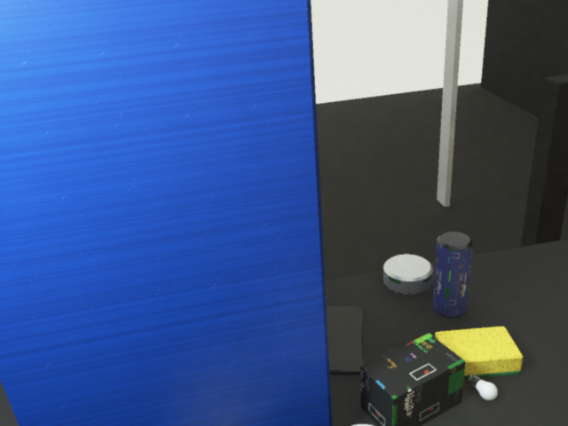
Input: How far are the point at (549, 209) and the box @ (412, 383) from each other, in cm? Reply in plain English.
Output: roughly 151.0 centimetres
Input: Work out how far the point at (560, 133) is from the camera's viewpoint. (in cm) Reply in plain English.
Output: Approximately 182.0 centimetres.
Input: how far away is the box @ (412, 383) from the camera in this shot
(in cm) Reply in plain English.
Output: It's 67.5 centimetres away.
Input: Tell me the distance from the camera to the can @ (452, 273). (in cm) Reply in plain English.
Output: Its depth is about 85.3 centimetres.
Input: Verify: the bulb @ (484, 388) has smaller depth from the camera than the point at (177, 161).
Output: no
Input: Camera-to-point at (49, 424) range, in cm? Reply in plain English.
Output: The depth is 58.3 centimetres.
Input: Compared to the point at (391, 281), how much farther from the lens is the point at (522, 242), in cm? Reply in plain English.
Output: Estimated 112.9 centimetres.
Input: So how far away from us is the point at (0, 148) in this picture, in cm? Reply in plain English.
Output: About 45.2 centimetres from the camera.
